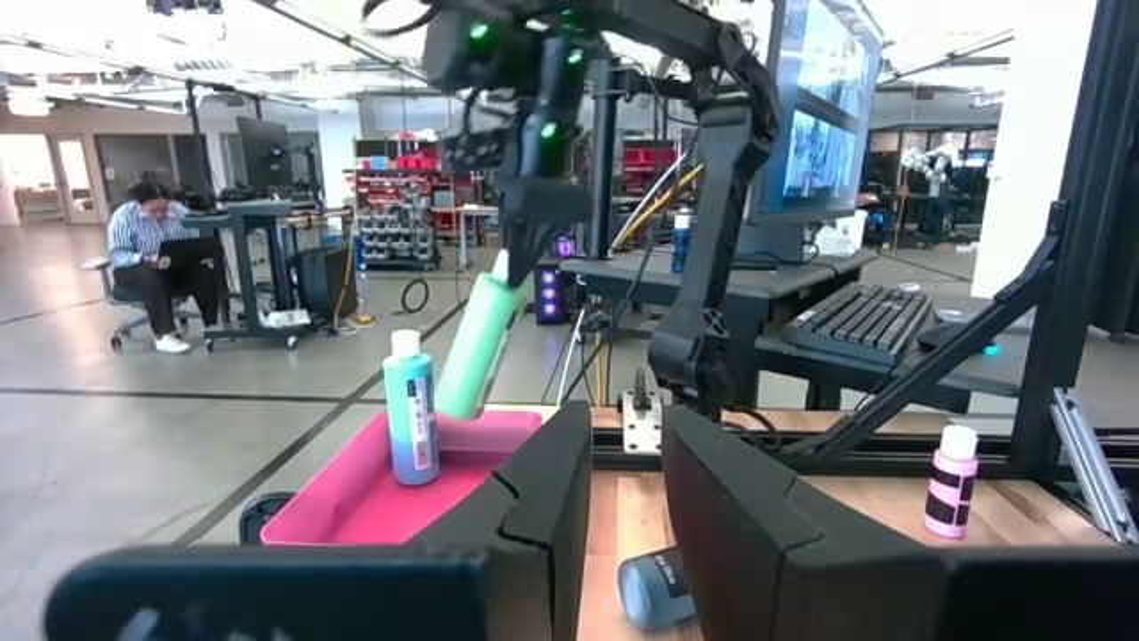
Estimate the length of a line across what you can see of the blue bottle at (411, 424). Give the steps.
Physical size ≈ 16.6 cm
Edges: (405, 329), (415, 484)
Size in the image = sqrt((415 - 405)^2 + (484 - 329)^2) = 155 px
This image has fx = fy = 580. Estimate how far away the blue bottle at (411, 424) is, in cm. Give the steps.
Distance = focal length * physical size / size in the image = 580 * 16.6 / 155 = 62.1 cm
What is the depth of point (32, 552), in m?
1.80
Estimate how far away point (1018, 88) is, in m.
2.99
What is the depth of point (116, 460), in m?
2.35
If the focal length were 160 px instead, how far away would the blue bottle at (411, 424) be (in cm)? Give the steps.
Distance = focal length * physical size / size in the image = 160 * 16.6 / 155 = 17.1 cm
